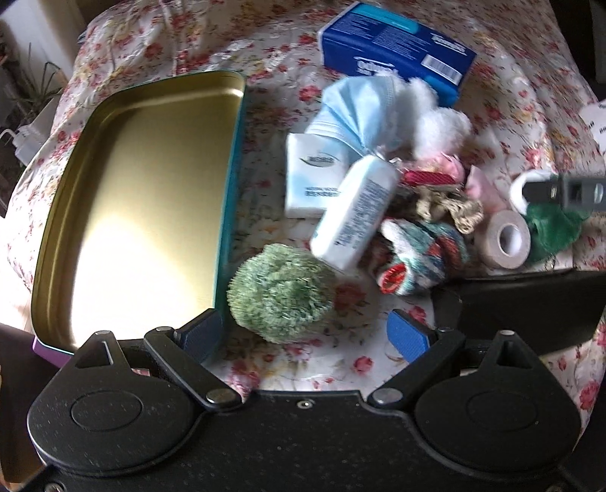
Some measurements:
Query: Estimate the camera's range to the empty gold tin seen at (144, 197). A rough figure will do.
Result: ~24 centimeters
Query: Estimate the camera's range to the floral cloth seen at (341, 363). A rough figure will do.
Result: ~18 centimeters
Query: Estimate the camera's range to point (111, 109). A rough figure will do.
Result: ~27 centimeters
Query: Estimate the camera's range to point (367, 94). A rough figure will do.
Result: ~21 centimeters
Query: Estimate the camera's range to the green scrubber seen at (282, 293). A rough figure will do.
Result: ~16 centimeters
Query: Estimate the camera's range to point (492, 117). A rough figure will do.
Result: ~26 centimeters
